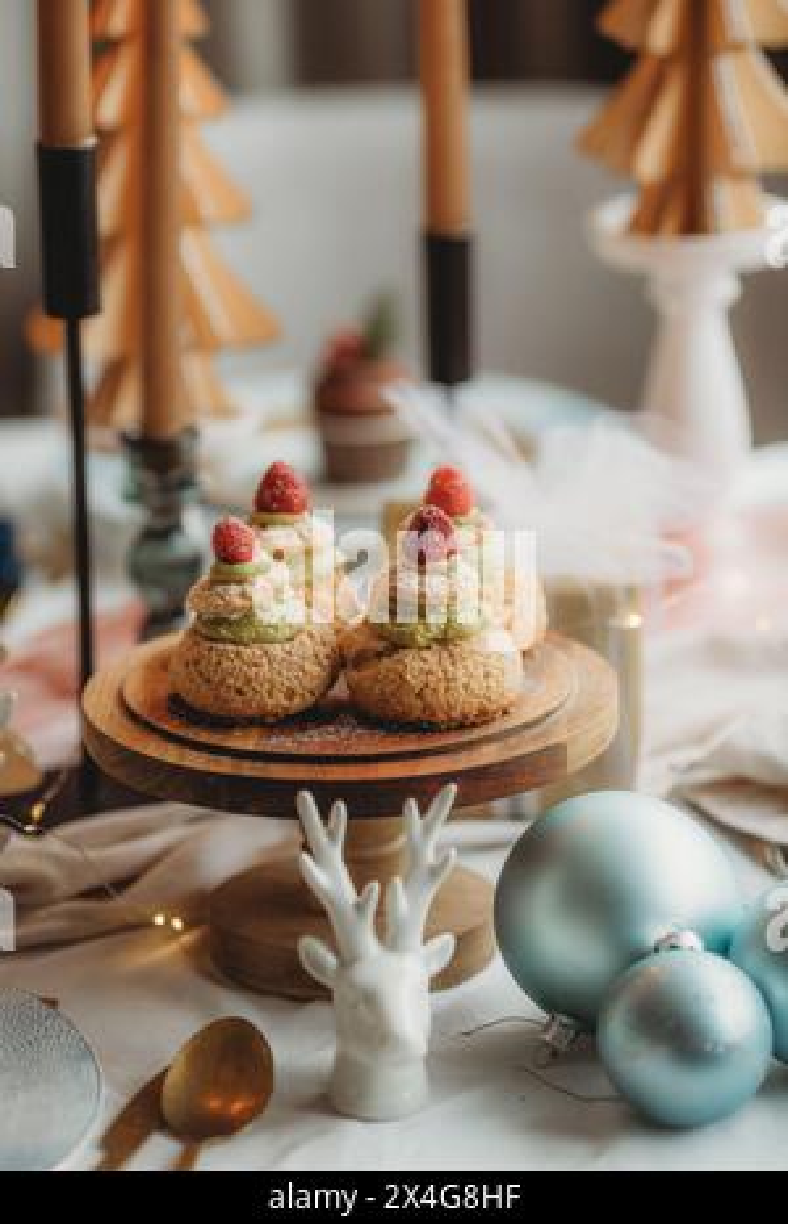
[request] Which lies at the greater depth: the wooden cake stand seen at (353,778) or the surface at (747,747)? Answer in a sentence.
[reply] The surface at (747,747) sits farther back.
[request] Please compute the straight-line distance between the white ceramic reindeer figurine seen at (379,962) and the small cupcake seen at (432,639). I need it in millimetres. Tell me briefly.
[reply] roughly 139 millimeters
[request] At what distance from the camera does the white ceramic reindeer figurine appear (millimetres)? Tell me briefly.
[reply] Somewhere near 1117 millimeters.
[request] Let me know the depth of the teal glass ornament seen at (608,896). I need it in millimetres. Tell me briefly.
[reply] 1149 millimeters or so.
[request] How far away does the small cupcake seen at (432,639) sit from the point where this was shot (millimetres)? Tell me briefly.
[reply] About 1183 millimeters.
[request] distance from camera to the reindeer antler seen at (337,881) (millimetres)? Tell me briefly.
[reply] Roughly 1125 millimeters.
